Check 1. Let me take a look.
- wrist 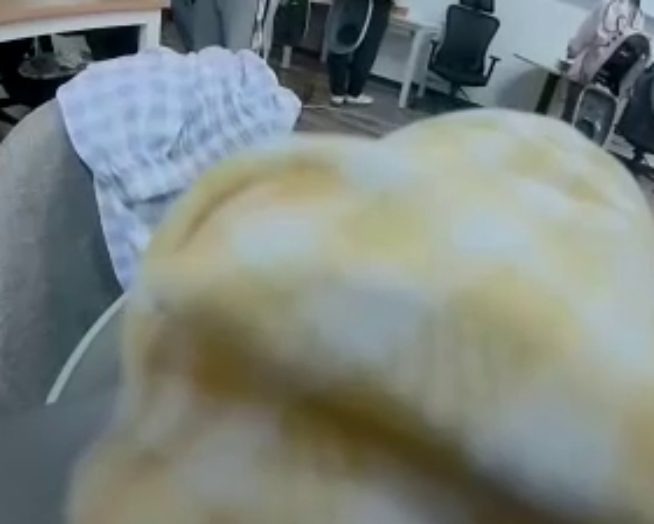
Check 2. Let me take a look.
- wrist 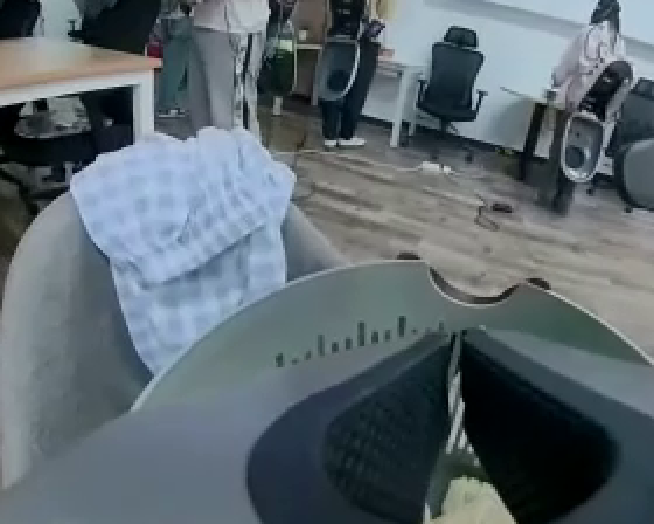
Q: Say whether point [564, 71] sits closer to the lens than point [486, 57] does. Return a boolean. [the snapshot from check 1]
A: True
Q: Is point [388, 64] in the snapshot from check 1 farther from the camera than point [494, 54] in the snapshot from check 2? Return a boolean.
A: True
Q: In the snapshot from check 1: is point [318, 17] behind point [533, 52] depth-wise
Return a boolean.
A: True
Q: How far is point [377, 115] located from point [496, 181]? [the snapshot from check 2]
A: 1.35 m.
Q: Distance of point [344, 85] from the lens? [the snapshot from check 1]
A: 2.28 m.
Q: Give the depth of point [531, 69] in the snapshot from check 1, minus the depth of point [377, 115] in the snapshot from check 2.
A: -0.74 m.
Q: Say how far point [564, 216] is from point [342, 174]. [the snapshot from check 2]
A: 1.46 m.
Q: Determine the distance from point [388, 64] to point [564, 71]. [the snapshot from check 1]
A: 1.60 m.
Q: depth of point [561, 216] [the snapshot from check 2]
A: 1.88 m.
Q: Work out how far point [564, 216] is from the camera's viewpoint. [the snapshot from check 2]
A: 1.88 m.
